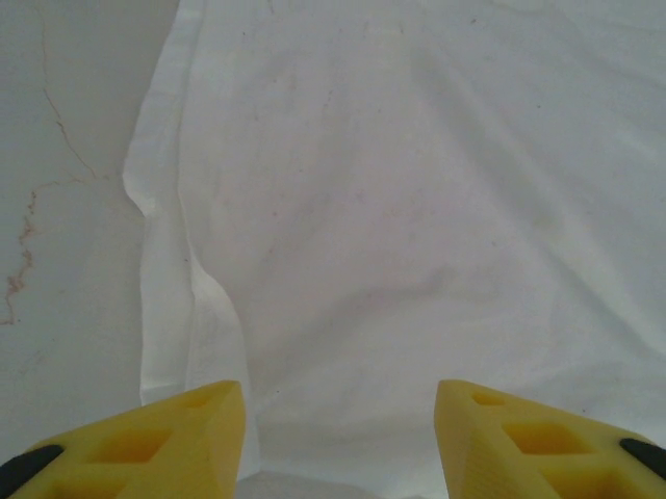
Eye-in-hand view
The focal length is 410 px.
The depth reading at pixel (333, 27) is 9 inches.
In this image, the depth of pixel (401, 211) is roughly 8 inches.
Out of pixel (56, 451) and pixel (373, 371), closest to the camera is pixel (56, 451).
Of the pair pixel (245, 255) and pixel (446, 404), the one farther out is pixel (245, 255).
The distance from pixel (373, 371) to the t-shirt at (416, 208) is 3 inches.
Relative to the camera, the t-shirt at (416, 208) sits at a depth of 8 inches.
